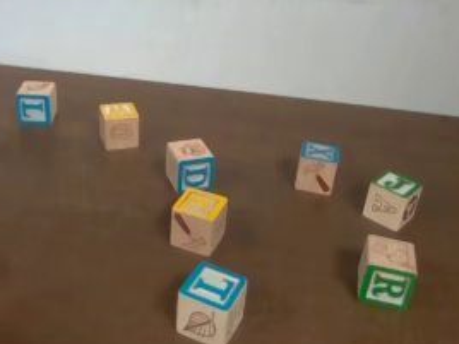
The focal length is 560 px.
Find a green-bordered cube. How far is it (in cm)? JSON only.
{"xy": [387, 259], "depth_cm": 34.8}
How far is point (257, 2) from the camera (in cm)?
57.9
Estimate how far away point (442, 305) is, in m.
0.357
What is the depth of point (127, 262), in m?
0.367
